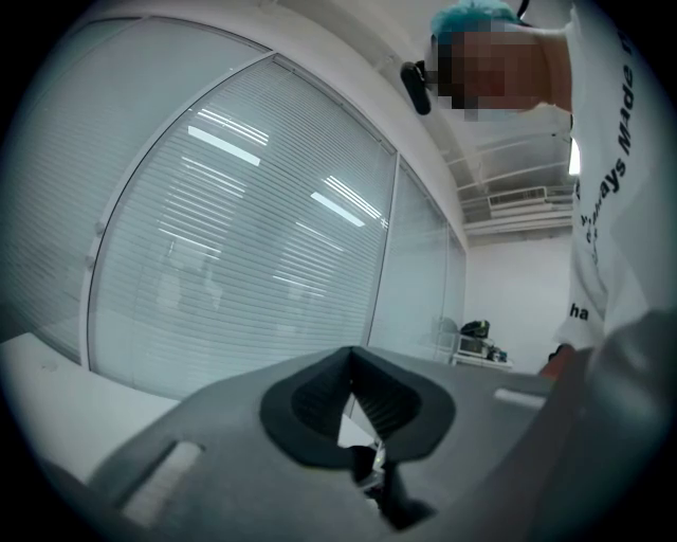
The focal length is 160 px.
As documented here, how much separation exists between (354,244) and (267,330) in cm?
70.7

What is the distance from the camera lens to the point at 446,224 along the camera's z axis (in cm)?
208.2

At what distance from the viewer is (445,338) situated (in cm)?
198.8

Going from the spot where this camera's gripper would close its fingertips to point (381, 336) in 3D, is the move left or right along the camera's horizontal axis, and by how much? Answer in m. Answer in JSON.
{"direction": "right", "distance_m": 0.297}

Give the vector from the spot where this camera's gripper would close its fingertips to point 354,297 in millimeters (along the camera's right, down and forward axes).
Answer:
(82, 125, 886)

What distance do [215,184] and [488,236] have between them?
439.5 cm

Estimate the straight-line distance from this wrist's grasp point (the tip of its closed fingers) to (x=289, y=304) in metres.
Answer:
0.711

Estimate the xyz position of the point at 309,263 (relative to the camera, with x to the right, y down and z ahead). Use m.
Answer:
(-0.164, -0.036, 0.825)

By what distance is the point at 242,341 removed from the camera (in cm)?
62.4

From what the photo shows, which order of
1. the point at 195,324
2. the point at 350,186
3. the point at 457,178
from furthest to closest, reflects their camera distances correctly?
the point at 457,178
the point at 350,186
the point at 195,324

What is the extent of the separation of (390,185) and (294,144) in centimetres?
86.0

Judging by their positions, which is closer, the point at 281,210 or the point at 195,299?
the point at 195,299

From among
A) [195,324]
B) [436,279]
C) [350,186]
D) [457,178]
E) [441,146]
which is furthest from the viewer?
[457,178]

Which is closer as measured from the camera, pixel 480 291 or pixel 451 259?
pixel 451 259

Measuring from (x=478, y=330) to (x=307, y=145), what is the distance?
3376 mm

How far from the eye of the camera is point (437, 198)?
1.846 meters

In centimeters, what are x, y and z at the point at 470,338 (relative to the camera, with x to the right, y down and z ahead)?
(229.2, 121.4, 224.4)

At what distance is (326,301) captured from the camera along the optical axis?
87.6 centimetres

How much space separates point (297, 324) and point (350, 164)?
1081mm

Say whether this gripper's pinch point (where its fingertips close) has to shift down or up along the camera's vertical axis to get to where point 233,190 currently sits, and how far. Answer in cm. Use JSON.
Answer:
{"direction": "up", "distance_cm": 41.5}

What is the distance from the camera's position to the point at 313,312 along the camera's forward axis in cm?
83.3

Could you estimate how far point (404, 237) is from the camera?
1333mm

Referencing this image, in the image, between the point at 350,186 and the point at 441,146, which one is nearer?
the point at 350,186

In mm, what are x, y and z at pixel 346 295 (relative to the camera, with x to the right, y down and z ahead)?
(35, 158, 956)

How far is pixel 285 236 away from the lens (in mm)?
750

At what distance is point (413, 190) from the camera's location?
148.9 cm

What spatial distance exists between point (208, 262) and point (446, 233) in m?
2.636
